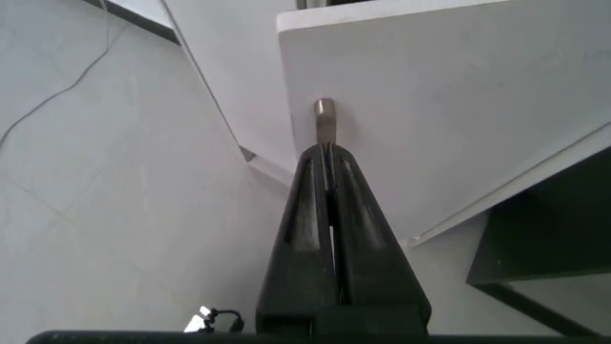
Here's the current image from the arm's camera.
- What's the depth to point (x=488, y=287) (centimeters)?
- It's 88.4 centimeters away.
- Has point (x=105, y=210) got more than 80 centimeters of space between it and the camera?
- Yes
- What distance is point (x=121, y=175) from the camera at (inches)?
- 45.7 inches or so.
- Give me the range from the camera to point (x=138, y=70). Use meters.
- It's roughly 1.347 meters from the lens.
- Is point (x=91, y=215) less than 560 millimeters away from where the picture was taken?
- No
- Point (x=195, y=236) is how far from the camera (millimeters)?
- It's roughly 1029 millimeters from the lens.
